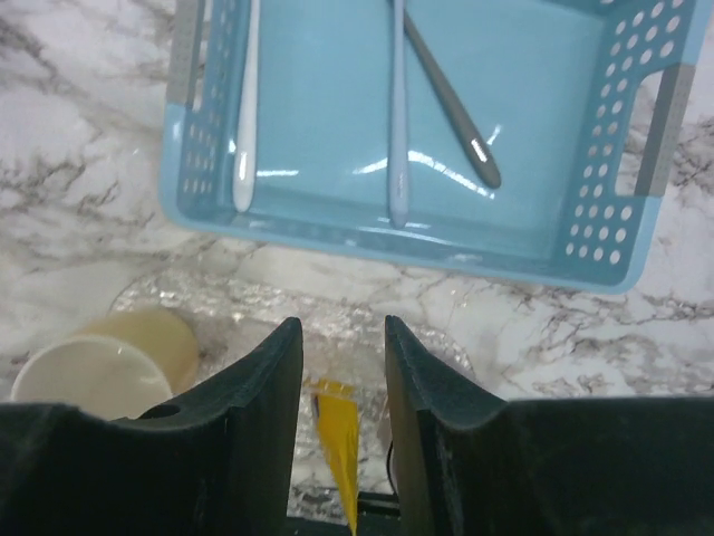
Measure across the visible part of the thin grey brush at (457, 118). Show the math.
Real span ≈ 13.5 cm
Edges: (404, 25), (497, 187)
Span in pixels = √((497 - 404)² + (187 - 25)²) = 187 px
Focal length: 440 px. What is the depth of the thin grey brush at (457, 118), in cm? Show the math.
Distance = focal length · real span / span in pixels = 440 · 13.5 / 187 = 31.8 cm
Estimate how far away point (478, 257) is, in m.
0.317
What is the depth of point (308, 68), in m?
0.309
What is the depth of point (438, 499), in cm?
6.0
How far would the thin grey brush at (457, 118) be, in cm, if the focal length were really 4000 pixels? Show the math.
Distance = focal length · real span / span in pixels = 4000 · 13.5 / 187 = 288.8 cm
